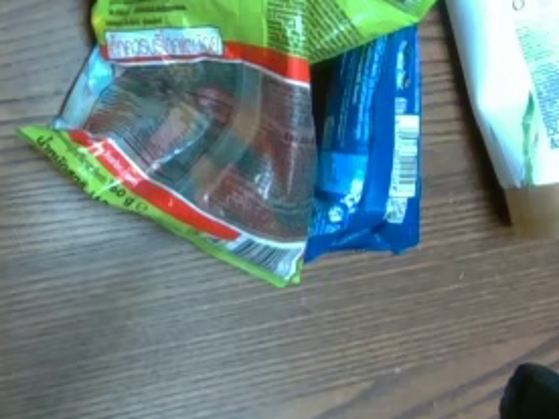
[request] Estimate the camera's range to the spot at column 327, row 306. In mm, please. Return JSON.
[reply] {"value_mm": 325}
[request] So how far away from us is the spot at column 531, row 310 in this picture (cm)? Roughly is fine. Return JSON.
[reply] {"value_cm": 37}
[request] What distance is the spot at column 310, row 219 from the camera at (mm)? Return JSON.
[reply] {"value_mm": 296}
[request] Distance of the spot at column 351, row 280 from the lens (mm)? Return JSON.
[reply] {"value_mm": 329}
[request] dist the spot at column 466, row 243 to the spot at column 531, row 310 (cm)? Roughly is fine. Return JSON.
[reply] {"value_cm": 5}
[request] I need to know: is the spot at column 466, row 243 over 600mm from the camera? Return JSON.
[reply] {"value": false}
